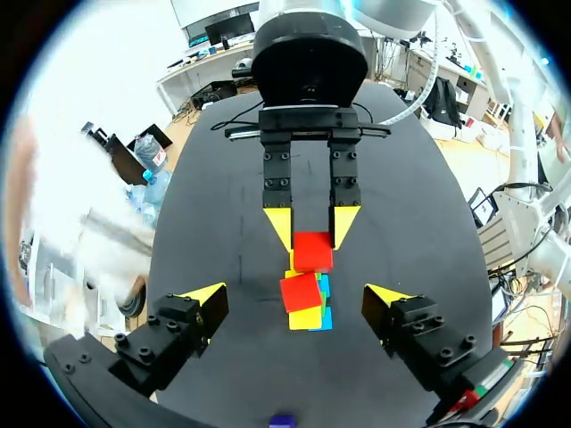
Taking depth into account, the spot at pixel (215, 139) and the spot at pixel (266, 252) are 35 centimetres apart.
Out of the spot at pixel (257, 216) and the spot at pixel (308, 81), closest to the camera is the spot at pixel (308, 81).
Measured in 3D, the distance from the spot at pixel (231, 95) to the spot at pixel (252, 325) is 264 centimetres.
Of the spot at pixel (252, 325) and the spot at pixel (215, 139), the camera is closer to the spot at pixel (252, 325).
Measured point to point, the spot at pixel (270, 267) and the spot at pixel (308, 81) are 25 centimetres apart.
